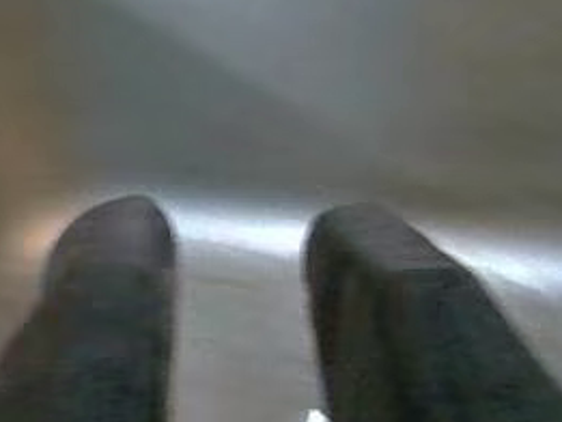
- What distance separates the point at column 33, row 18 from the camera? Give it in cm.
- About 30.3 centimetres from the camera.
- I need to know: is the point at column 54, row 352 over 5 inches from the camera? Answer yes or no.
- No.
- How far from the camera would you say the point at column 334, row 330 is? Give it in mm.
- I'd estimate 87 millimetres.
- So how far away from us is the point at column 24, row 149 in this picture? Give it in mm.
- 331 millimetres or so.
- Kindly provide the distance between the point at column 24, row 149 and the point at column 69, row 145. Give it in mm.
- Around 18 millimetres.
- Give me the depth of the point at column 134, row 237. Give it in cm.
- 8.5 centimetres, roughly.
